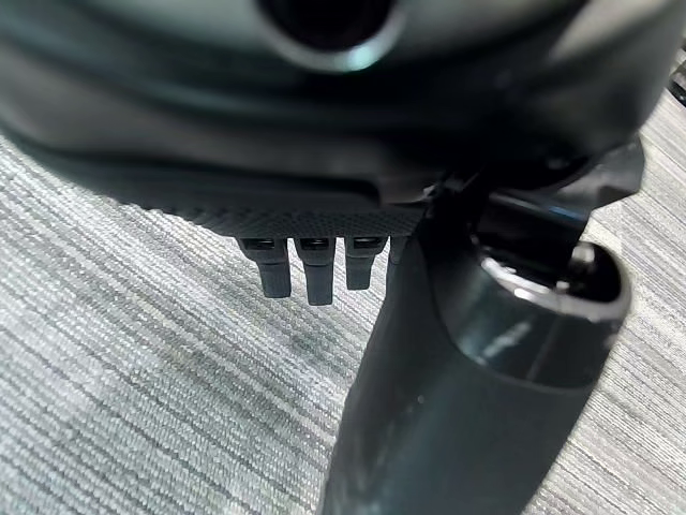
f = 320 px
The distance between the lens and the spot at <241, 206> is 71 millimeters.
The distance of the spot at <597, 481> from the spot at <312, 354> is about 222 millimeters.
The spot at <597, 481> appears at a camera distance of 230 millimeters.
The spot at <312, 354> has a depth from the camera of 200 millimeters.
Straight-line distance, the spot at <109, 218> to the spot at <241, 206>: 175 millimeters.
